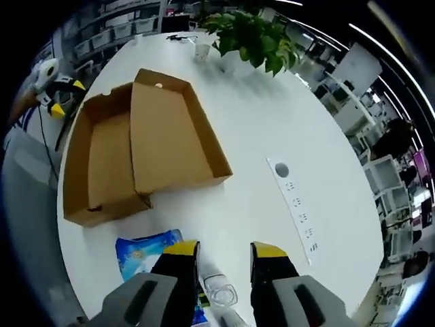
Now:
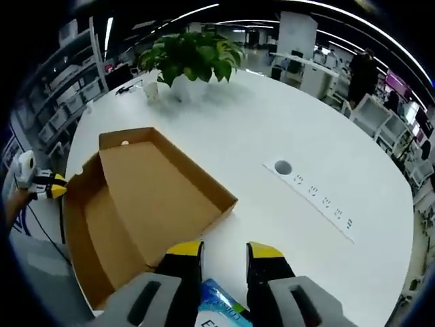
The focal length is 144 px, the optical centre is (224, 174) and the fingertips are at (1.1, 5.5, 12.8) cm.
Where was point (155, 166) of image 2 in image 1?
[178, 116]
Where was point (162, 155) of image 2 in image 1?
[187, 111]
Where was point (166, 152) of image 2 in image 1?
[191, 110]
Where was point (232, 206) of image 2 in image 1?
[225, 177]
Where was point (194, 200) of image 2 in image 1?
[196, 158]
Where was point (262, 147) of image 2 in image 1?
[273, 144]
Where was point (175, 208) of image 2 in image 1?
[178, 157]
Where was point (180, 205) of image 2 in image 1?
[184, 156]
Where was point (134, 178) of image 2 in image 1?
[156, 118]
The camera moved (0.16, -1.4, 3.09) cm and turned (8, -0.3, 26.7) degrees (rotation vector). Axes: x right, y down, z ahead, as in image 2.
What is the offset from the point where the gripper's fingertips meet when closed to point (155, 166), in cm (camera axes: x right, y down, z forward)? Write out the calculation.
Same point in image 1: (178, 116)
Lens distortion: small
Corrected for the turn = (178, 116) rotated by (-8, 0.3, -26.7) degrees = (164, 163)
Shift in x = 164 - 155 = 9 px, too small to triangulate
Depth ≈ 27.5 cm
Right of the camera ≈ -14.1 cm
Down from the camera ≈ -1.7 cm
Offset = (right, down, depth) - fingertips = (-14.1, -1.7, 27.5) - (1.1, 5.5, 12.8) = (-15.2, -7.2, 14.7) cm
Would the fingertips close on that exact spot? no
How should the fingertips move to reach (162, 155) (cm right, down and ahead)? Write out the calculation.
Same point in image 1: (187, 111)
Lens distortion: small
Corrected for the turn = (187, 111) rotated by (-8, 0.3, -26.7) degrees = (170, 155)
Shift in x = 170 - 162 = 8 px, too small to triangulate
Depth ≈ 31.7 cm
Right of the camera ≈ -14.5 cm
Down from the camera ≈ -4.5 cm
Offset = (right, down, depth) - fingertips = (-14.5, -4.5, 31.7) - (1.1, 5.5, 12.8) = (-15.6, -10.0, 18.9) cm
Would the fingertips close on that exact spot? no
